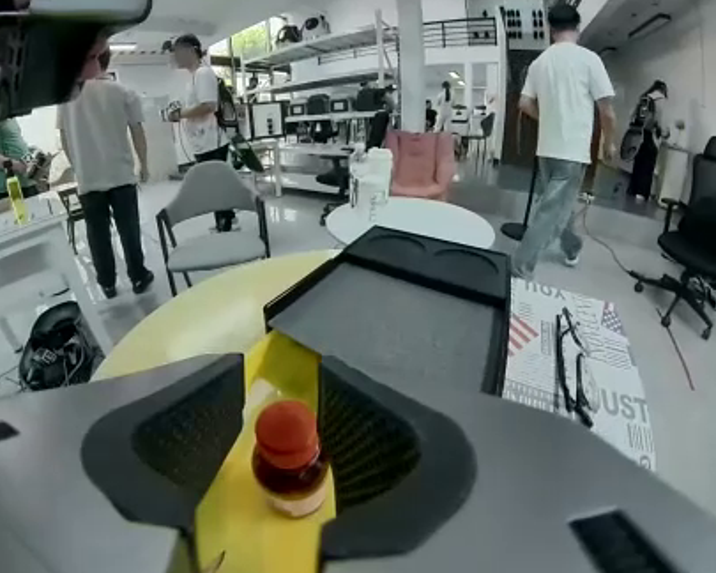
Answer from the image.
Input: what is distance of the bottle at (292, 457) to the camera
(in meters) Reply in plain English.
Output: Relative to the camera, the bottle at (292, 457) sits at a depth of 0.119 m.
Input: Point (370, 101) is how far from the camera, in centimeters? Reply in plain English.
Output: In this image, the depth of point (370, 101) is roughly 228.8 cm.
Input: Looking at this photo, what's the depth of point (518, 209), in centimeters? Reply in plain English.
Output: From the viewpoint of this photo, point (518, 209) is 271.2 cm away.
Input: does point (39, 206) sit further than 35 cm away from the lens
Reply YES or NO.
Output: YES.
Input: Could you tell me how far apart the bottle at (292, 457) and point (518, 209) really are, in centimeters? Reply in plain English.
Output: distance from the bottle at (292, 457) to point (518, 209) is roughly 323.1 cm
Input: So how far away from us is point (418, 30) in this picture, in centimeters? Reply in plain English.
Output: Point (418, 30) is at a depth of 204.6 cm.
